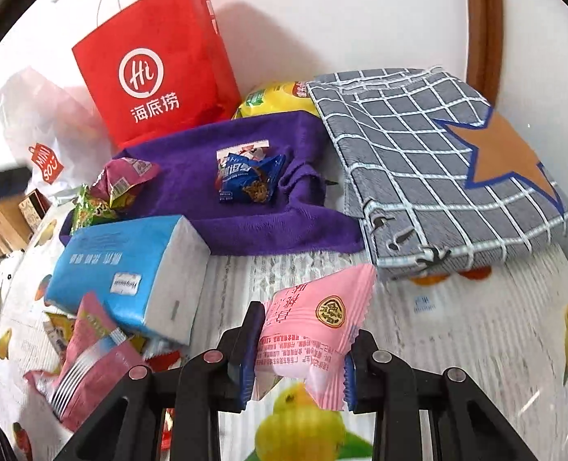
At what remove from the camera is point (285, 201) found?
21.0cm

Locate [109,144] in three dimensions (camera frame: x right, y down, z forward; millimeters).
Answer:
(-339, -171, 381)

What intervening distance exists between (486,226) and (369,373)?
0.170 metres

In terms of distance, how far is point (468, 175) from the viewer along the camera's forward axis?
0.203 m

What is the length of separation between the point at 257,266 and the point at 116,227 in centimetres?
12.5

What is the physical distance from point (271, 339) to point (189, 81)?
35.2 centimetres

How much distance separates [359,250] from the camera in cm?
19.3

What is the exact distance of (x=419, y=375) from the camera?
6.5cm

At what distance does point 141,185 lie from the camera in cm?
30.9

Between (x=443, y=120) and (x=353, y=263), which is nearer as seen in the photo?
(x=353, y=263)

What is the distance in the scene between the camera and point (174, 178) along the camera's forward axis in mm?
318

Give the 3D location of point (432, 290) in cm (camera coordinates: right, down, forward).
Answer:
(10.9, 4.3, 15.8)

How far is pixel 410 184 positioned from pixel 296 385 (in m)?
0.176

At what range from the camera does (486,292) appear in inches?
5.64

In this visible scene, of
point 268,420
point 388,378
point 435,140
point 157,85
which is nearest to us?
point 388,378

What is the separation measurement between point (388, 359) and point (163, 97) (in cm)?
40.5

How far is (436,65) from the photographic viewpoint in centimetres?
34.4

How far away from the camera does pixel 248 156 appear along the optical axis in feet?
0.871

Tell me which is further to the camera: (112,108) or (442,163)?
(112,108)

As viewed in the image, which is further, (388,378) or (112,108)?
(112,108)

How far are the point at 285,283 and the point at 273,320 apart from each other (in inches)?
3.74

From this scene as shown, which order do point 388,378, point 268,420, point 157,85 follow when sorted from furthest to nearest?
point 157,85 > point 268,420 > point 388,378

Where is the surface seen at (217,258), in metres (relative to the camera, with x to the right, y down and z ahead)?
(-0.059, 0.024, 0.215)
